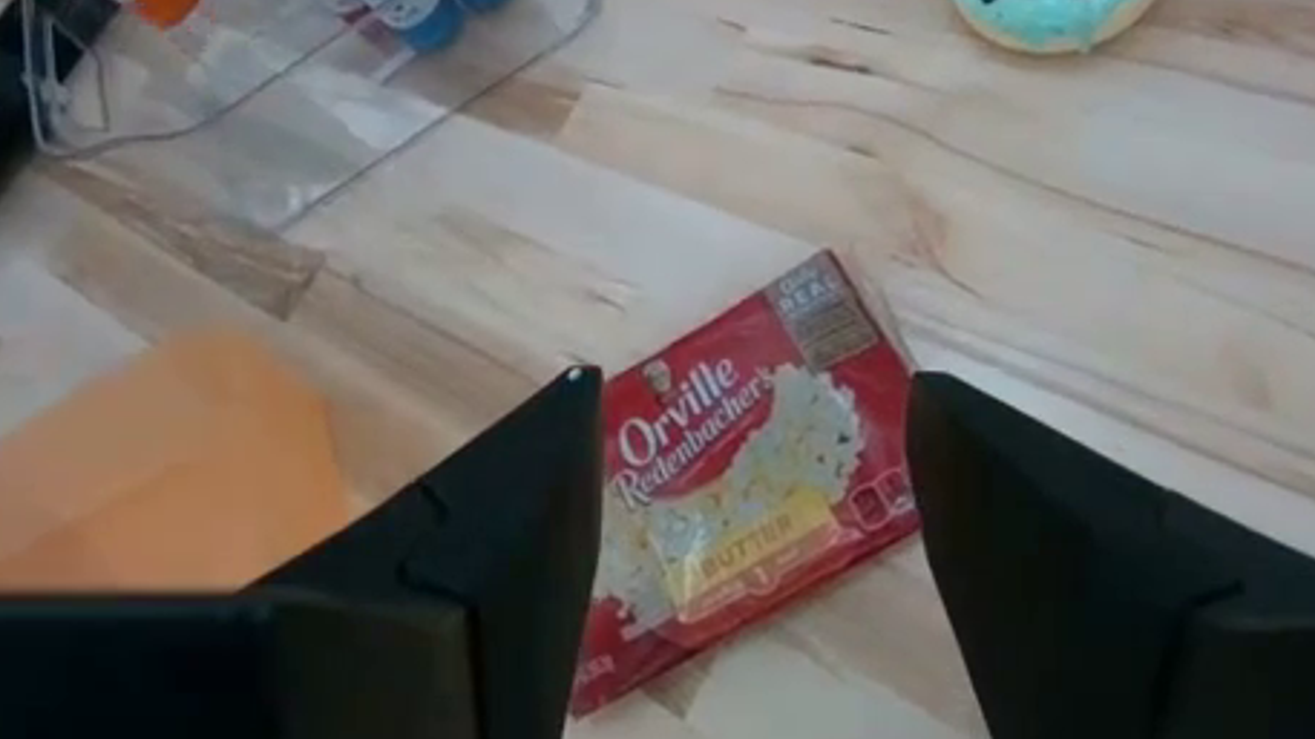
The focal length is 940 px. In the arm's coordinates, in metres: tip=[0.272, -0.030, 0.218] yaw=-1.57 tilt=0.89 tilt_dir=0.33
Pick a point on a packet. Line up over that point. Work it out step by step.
Packet: pixel (743, 481)
Spot straight below the gripper: (974, 608)
Offset right in the picture ~ -0.072 m
Offset up in the picture ~ 0.043 m
Picture right, in the arm's axes = (cos(yaw), sin(yaw)) = (cos(-1.57), sin(-1.57)) = (0.001, -1.000)
Picture up, in the arm's axes = (-sin(yaw), cos(yaw)) = (1.000, 0.001)
Move = offset right * picture right + offset up * picture up = -0.072 * (0.001, -1.000) + 0.043 * (1.000, 0.001) = (0.043, 0.072) m
New position = tip + move = (0.272, -0.030) + (0.043, 0.072) = (0.315, 0.042) m
Length of the move = sqrt(0.043**2 + 0.072**2) = 0.084 m
Lined up already (within 0.02 m)? 0.084 >= 0.02, so no
